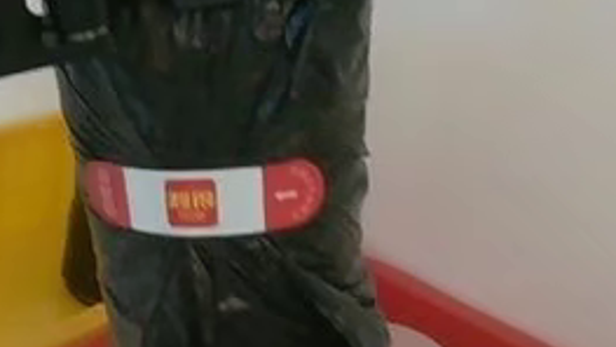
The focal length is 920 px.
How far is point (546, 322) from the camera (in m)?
0.428
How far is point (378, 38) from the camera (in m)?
0.442
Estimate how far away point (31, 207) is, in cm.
54.6
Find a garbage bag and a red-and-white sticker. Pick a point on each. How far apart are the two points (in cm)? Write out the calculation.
Garbage bag: at (251, 343), depth ≈ 14.3 cm
Red-and-white sticker: at (277, 198), depth ≈ 13.1 cm
Offset across the image ≈ 2.2 cm
Depth offset = 14.3 - 13.1 = 1.2 cm
Straight-line distance = √(offset across the image² + depth offset²) = √(2.2² + 1.2²) = 2.5 cm
